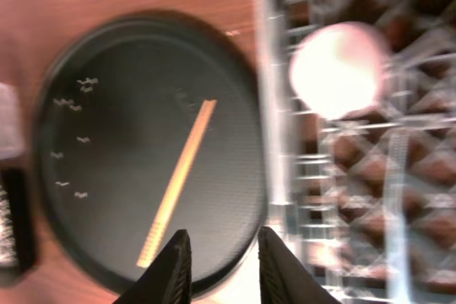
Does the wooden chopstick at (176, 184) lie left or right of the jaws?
The wooden chopstick at (176, 184)? left.

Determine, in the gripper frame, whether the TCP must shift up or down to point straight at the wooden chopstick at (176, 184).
Move the gripper down.

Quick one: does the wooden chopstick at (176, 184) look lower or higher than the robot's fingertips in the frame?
In the frame, the wooden chopstick at (176, 184) appears higher than the robot's fingertips.

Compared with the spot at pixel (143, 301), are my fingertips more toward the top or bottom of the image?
The fingertips are closer to the top edge than the spot at pixel (143, 301).

